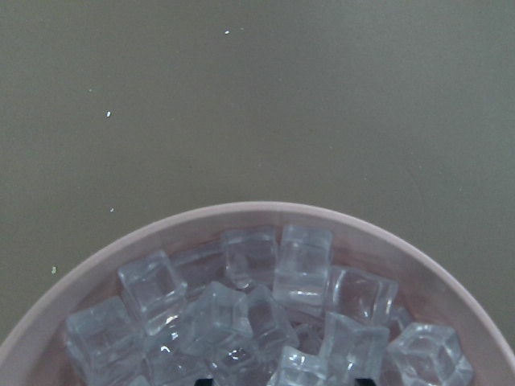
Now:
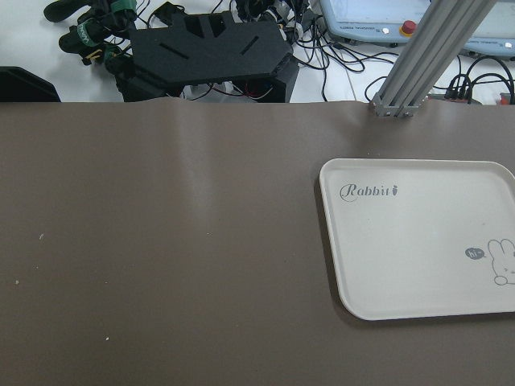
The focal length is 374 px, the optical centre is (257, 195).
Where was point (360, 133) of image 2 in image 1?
out of view
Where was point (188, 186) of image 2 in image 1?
out of view
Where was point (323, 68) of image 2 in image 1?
out of view
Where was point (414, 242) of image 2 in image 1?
out of view
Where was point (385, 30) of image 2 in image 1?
out of view
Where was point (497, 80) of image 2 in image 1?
out of view
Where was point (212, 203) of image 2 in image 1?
out of view
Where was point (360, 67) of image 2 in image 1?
out of view
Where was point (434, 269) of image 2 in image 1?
out of view
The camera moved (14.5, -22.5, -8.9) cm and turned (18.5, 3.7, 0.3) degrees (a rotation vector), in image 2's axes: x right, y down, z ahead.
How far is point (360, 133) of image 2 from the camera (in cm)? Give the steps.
Same point in image 1: out of view, so can't triangulate
Depth by eye: about 57.2 cm
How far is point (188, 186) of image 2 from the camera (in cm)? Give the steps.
Same point in image 1: out of view, so can't triangulate
Depth by eye: about 48.7 cm
